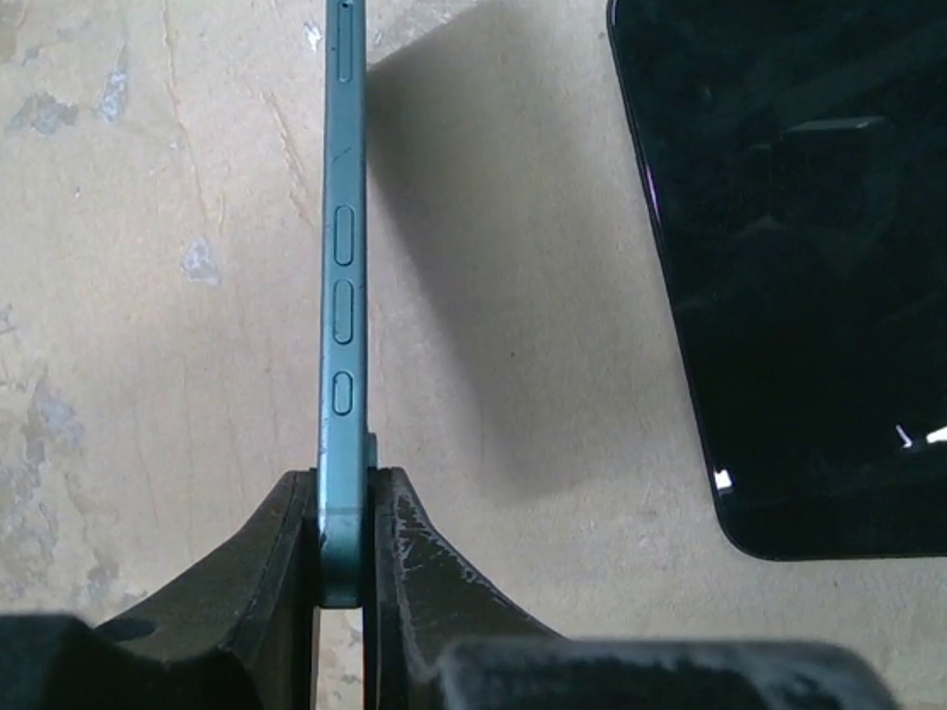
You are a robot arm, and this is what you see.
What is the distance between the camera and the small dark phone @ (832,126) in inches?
6.1
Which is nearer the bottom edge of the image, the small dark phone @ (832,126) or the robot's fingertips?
the robot's fingertips
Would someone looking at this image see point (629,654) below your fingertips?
yes
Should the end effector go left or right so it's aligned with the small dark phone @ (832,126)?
right
